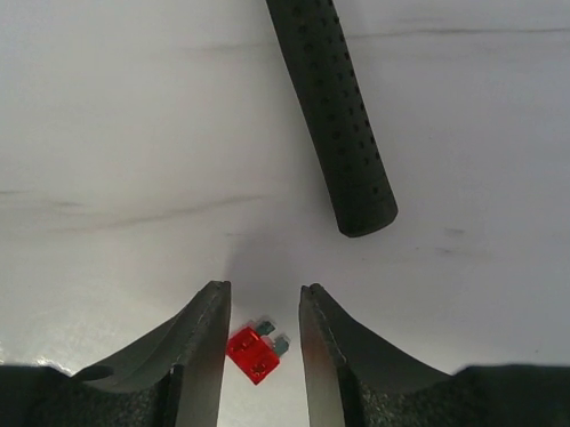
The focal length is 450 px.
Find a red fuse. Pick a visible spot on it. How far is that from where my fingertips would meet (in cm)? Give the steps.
Where the fingertips would meet: pixel (255, 292), depth ≈ 14.9 cm
Red fuse: pixel (253, 354), depth ≈ 15.8 cm
Forward = object depth − fingertip depth = 15.8 − 14.9 = 0.9 cm
Right of the fingertips ≈ -0.1 cm
Down from the fingertips ≈ 2.3 cm
Total distance = √(forward² + right² + down²) = √(0.9² + (-0.1)² + 2.3²) = 2.5 cm
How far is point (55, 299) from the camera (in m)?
0.151
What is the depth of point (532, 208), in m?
0.157
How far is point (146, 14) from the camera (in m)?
0.136
